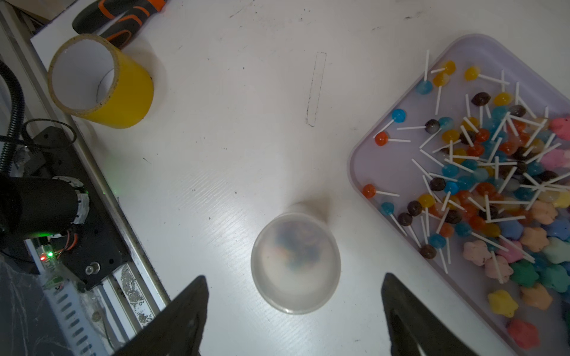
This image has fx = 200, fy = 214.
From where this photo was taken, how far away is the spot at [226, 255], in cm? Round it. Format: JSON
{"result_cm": 24}
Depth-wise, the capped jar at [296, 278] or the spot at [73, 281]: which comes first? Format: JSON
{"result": "capped jar at [296, 278]"}
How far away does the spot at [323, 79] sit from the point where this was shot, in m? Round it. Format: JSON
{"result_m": 0.25}
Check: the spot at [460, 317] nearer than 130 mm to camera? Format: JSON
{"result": false}
